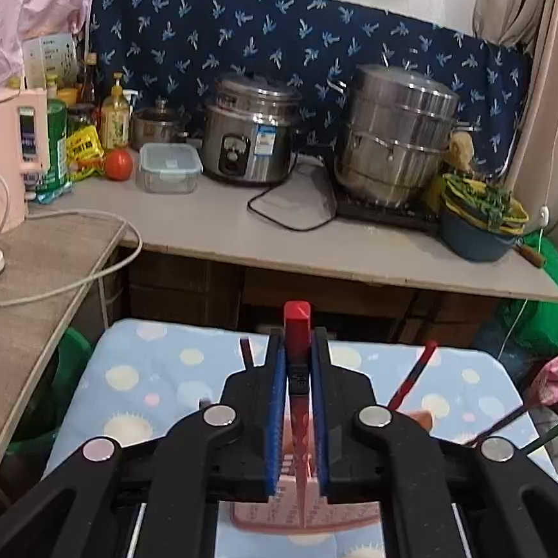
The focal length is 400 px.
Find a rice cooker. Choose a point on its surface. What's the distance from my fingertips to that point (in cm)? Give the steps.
Where the fingertips would meet: at (297, 338), depth ≈ 13.1 cm
Rice cooker: at (249, 137), depth ≈ 93.4 cm
Ahead = object depth - fingertip depth = 93.4 - 13.1 = 80.3 cm
Right of the fingertips ≈ -11.7 cm
Down from the fingertips ≈ -27.2 cm
Total distance = √(ahead² + right² + down²) = √(80.3² + (-11.7)² + (-27.2)²) = 85.6 cm
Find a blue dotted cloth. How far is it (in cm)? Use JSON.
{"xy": [169, 378], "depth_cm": 50.2}
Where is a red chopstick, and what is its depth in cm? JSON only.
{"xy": [297, 327], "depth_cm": 10.7}
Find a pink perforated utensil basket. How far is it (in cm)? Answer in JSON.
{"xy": [336, 517], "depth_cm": 32.9}
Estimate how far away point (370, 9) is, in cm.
103.7
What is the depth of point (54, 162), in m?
0.72
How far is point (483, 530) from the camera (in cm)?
5.1
